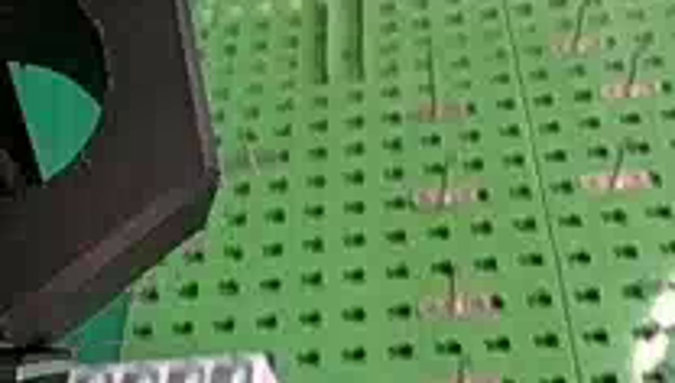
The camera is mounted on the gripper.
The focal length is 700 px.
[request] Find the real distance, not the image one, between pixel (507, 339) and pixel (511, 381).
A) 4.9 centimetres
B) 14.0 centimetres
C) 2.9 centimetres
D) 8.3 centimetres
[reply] A) 4.9 centimetres
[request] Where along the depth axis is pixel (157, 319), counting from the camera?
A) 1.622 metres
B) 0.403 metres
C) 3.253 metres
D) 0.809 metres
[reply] D) 0.809 metres
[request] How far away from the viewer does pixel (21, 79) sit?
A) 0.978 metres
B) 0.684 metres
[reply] B) 0.684 metres
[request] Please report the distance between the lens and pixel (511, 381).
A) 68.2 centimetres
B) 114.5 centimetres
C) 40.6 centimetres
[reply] A) 68.2 centimetres
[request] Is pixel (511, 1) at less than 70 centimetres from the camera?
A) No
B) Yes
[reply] A) No
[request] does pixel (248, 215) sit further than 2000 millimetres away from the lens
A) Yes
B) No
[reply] B) No
